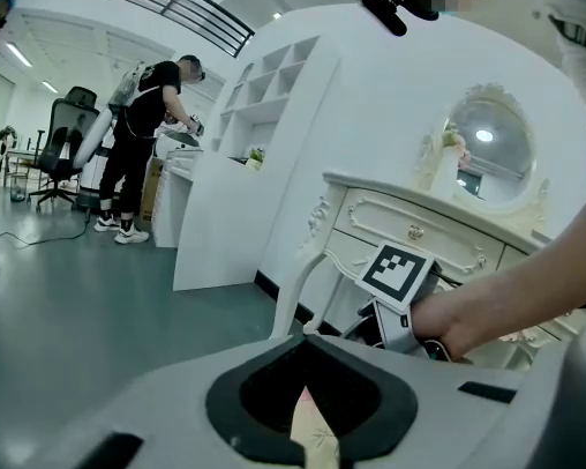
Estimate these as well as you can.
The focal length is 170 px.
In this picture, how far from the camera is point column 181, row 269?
approximately 83.5 centimeters
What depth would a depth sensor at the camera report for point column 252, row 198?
approximately 100.7 centimeters
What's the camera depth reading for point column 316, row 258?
approximately 49.5 centimeters
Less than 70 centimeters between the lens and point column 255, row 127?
no
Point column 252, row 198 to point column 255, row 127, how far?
approximately 92.6 centimeters
